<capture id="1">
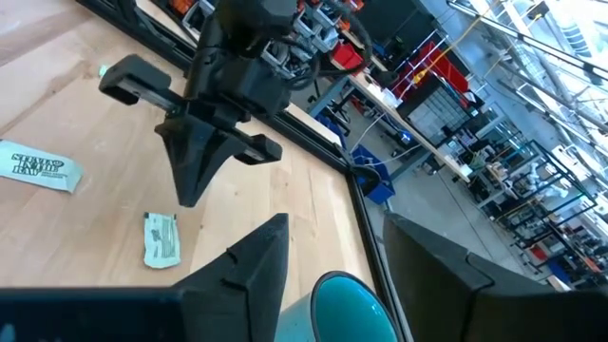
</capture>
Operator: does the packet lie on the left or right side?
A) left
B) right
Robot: A)
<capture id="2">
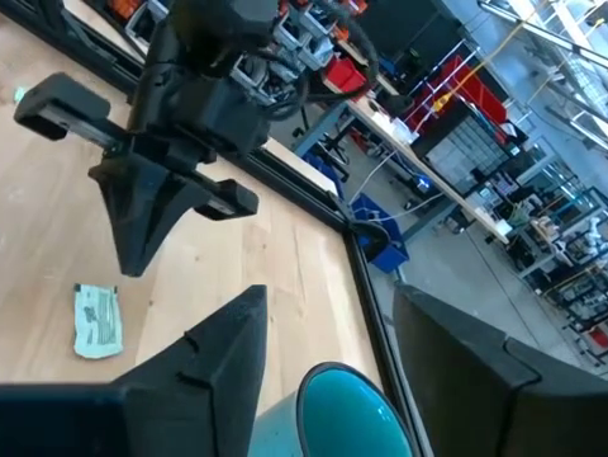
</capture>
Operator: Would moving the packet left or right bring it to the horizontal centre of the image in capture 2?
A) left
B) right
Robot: B)
